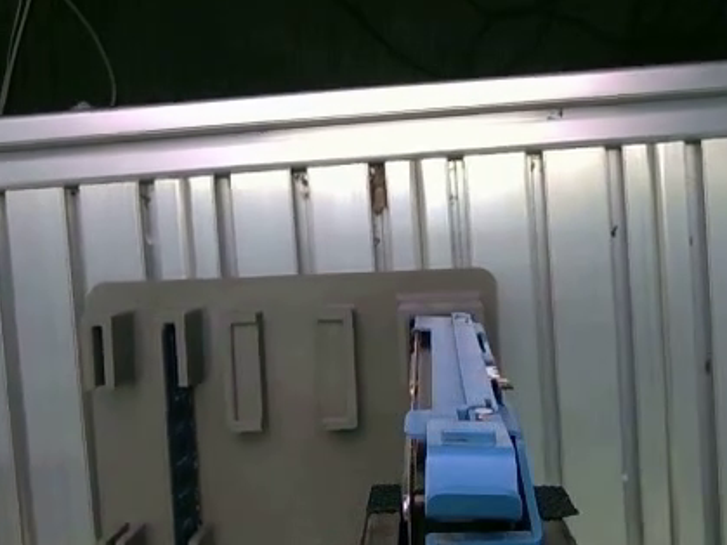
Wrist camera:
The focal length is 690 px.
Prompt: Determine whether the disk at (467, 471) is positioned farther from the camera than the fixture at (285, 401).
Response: No.

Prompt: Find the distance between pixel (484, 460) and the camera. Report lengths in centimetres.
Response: Looks like 12 cm.

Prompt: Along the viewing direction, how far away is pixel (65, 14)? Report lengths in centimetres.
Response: That's 124 cm.

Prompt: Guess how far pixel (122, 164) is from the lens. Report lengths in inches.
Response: It's about 14 in away.

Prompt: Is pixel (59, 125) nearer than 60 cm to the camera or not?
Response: Yes.

